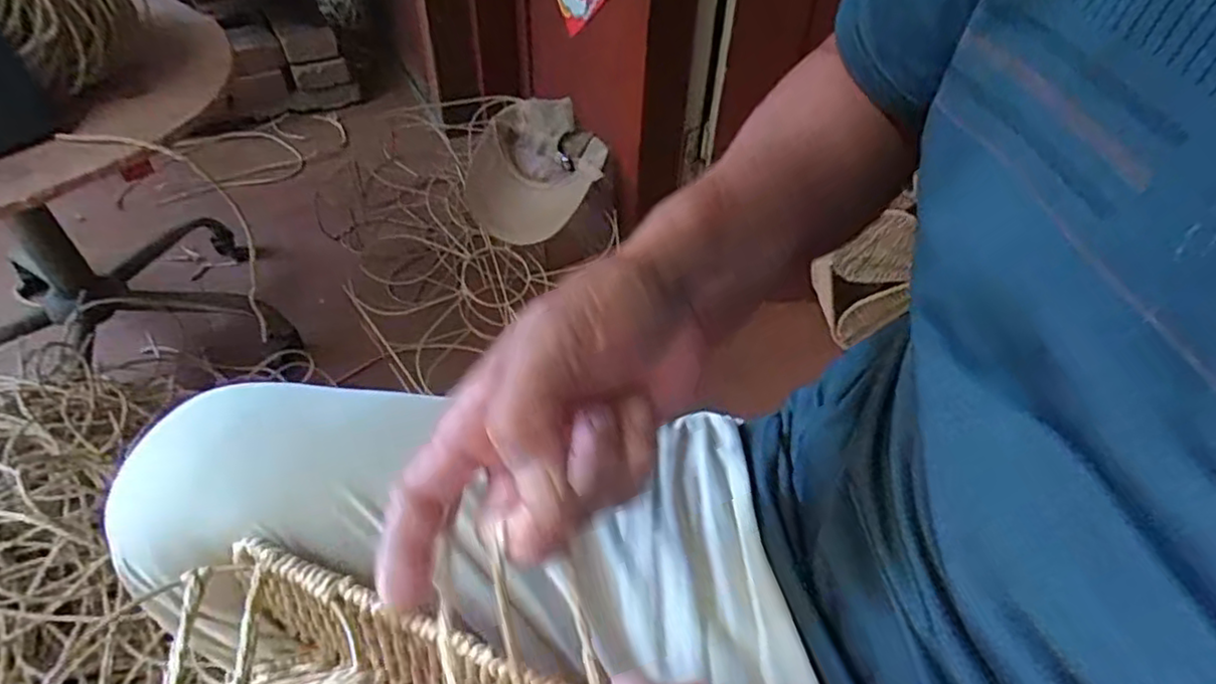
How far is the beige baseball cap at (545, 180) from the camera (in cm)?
93.8
